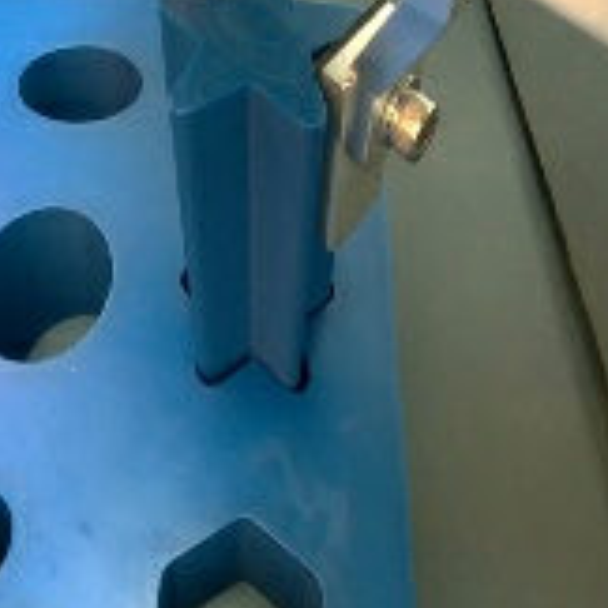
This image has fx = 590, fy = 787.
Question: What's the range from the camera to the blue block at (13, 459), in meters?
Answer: 0.145 meters.

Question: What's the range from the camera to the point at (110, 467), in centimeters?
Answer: 14.8 centimeters.

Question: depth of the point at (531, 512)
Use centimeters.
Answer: 21.0 centimeters.

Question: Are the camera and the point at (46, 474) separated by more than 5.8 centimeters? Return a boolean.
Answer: True

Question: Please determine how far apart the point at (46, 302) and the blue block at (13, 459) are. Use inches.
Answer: 2.7 inches.

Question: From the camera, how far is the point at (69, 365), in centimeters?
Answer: 15.8 centimeters.

